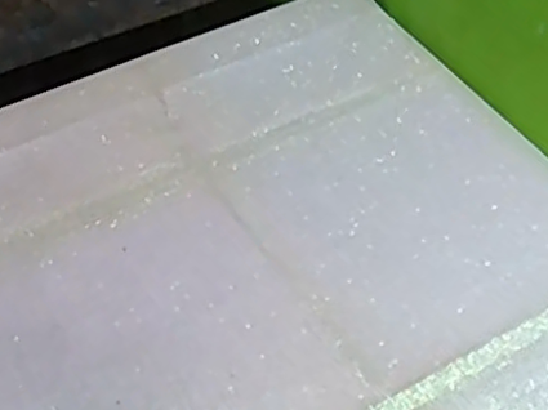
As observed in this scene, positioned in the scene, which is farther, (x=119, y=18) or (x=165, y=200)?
(x=119, y=18)

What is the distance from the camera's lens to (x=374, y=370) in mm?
624

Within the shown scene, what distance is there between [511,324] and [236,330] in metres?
0.218

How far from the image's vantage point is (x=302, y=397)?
60.7cm

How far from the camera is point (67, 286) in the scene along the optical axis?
2.140 ft

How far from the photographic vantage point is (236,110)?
0.778 meters

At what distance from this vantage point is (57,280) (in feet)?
2.149

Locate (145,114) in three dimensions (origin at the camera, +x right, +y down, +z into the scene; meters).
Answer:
(-0.127, -0.089, 0.763)

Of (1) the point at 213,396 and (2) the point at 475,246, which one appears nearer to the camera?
(1) the point at 213,396

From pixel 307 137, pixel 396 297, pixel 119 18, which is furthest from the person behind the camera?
pixel 119 18

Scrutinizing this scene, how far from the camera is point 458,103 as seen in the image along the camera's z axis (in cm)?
80.4

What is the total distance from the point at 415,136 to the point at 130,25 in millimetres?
349

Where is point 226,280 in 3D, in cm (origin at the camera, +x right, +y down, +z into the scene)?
(-4.0, 6.3, 66.3)

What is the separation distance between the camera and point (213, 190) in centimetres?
72.7

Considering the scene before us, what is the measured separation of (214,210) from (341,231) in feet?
0.372

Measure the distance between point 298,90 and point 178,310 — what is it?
27.0 cm

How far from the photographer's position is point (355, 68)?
0.825m

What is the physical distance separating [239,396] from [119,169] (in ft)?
0.790

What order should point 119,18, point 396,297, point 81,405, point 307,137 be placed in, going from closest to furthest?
point 81,405 → point 396,297 → point 307,137 → point 119,18

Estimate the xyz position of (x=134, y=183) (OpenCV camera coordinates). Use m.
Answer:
(-0.128, -0.019, 0.718)

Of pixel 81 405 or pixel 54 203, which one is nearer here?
pixel 81 405

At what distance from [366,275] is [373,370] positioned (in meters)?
0.085

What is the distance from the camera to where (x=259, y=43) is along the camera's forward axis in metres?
0.831
